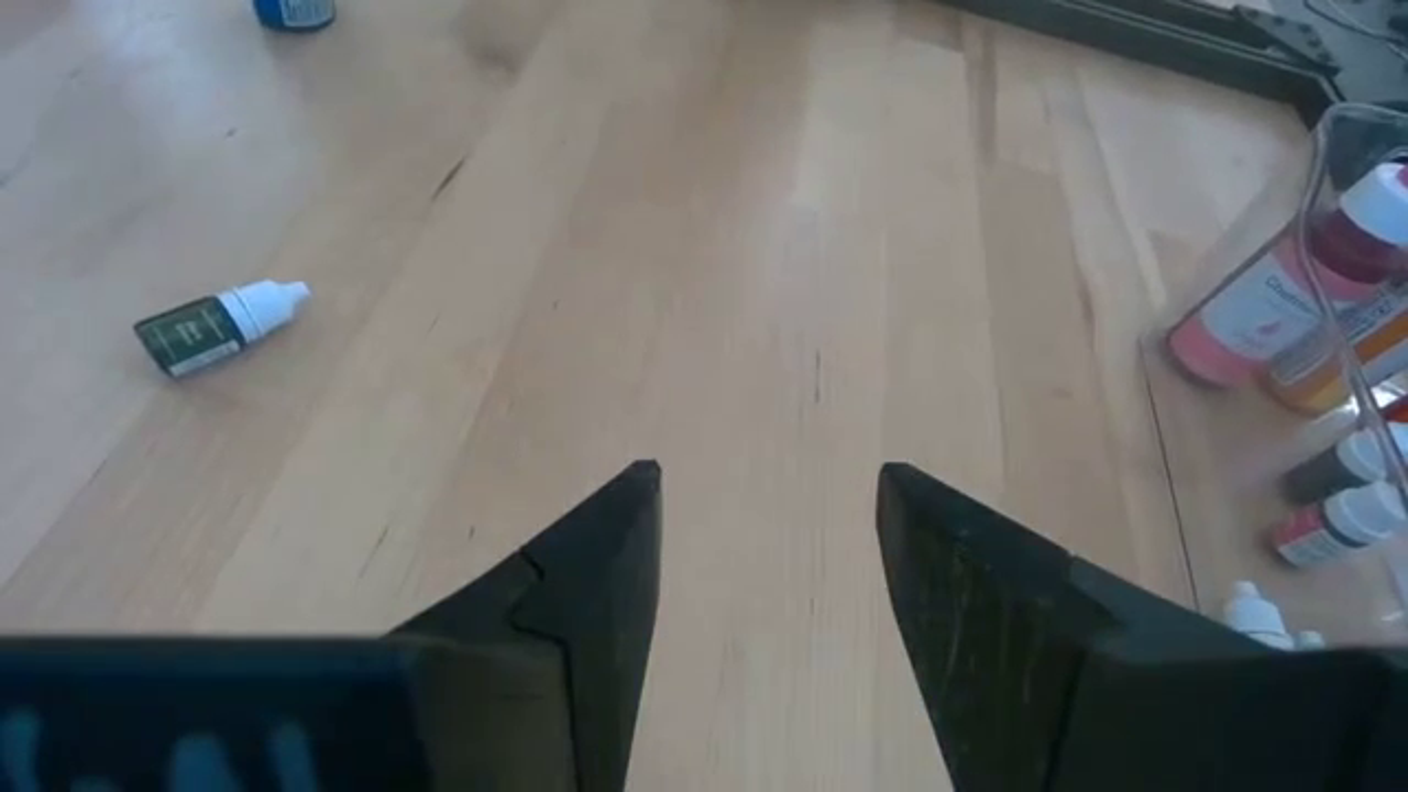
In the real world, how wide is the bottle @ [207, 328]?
0.018 meters

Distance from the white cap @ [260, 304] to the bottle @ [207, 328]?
0.016 meters

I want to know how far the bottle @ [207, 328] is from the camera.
0.216 meters

